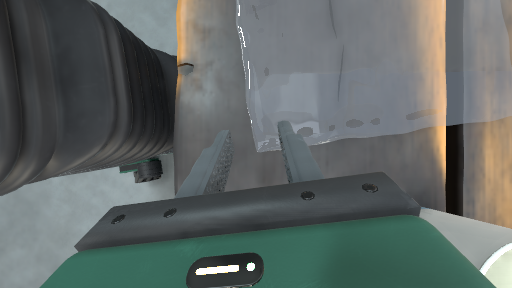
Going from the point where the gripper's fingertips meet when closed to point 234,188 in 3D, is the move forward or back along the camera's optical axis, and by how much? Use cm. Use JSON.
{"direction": "forward", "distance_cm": 7.1}

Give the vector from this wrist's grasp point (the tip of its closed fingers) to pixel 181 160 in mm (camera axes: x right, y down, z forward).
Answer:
(-100, 29, 76)

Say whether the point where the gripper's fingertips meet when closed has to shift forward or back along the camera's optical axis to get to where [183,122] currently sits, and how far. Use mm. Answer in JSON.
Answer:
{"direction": "forward", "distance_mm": 76}

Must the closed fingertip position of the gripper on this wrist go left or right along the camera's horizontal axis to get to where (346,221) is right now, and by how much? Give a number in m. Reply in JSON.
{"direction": "right", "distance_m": 0.027}

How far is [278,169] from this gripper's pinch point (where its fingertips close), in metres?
0.08

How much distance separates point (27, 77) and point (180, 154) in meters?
0.22

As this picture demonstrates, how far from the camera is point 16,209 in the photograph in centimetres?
109.6

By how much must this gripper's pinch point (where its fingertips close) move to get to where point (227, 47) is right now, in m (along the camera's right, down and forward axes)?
(-0.037, -0.122, 0.073)

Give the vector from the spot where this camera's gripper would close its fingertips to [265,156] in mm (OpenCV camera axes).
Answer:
(13, 23, 69)

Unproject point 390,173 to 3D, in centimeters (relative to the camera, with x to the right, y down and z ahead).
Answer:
(17.0, 3.7, 24.5)

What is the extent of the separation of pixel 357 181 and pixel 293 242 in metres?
0.03

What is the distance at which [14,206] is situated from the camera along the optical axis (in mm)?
1097

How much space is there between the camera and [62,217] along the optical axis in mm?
1079

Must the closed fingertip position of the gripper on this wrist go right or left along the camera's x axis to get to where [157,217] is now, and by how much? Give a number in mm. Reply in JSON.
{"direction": "left", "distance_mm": 35}

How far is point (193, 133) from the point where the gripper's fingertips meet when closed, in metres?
0.11

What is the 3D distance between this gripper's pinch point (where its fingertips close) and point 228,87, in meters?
0.11

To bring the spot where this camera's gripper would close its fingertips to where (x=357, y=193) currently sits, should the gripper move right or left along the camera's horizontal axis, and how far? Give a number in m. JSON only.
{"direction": "right", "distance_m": 0.034}

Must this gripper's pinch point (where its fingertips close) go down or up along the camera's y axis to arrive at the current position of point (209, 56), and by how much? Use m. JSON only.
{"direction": "up", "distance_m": 0.111}

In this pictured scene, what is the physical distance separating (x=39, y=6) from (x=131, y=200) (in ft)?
3.28

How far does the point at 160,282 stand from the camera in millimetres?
47
